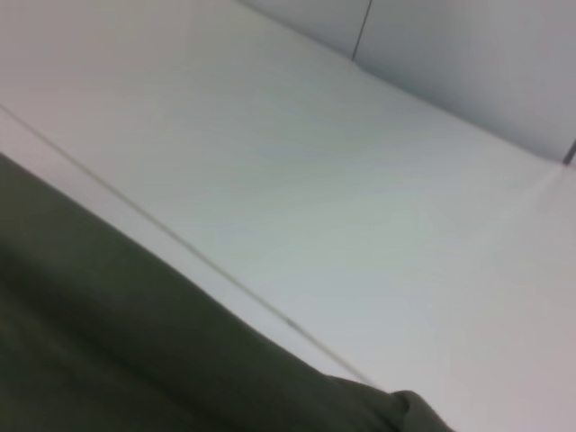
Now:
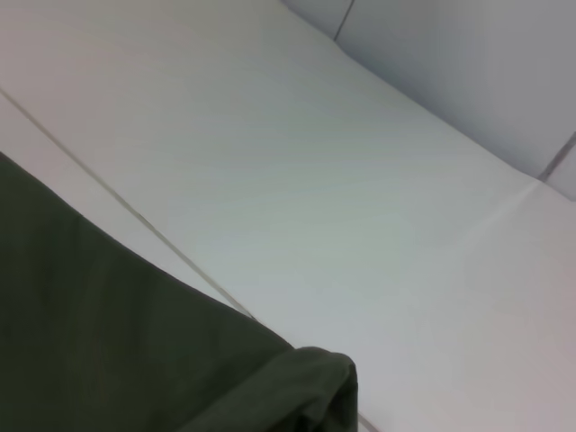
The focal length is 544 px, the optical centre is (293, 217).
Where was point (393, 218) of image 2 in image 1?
[411, 218]
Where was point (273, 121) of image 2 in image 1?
[296, 144]
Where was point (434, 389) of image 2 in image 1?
[449, 363]
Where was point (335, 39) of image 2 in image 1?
[352, 58]
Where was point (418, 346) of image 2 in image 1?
[435, 327]
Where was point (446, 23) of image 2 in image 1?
[453, 29]
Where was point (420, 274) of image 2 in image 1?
[437, 266]
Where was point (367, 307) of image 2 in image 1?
[387, 298]
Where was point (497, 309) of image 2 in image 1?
[513, 290]
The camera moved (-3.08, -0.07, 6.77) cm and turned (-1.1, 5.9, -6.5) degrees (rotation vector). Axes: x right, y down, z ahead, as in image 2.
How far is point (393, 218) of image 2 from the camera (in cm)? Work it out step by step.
In image 1: (411, 218)
Lens distortion: small
Corrected for the turn = (411, 218) rotated by (1.1, -5.9, 6.5) degrees = (353, 218)
Shift in x = 353 - 393 = -40 px
Pixels from centre = 353 - 293 = 60 px
Depth = (focal length * move right - pixels from centre * move ahead) / shift = (544 * (-3.08) - 60 * 6.77) / (-40) = (-1675.52 - 406.2) / (-40) = -2081.72 / (-40) = 52.0 cm
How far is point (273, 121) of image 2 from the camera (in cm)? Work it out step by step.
In image 1: (296, 144)
Lens distortion: small
Corrected for the turn = (296, 144) rotated by (1.1, -5.9, 6.5) degrees = (249, 131)
Shift in x = 249 - 273 = -24 px
Pixels from centre = 249 - 293 = -44 px
Depth = (focal length * move right - pixels from centre * move ahead) / shift = (544 * (-3.08) - (-44) * 6.77) / (-24) = (-1675.52 - (-297.88)) / (-24) = -1377.64 / (-24) = 57.4 cm
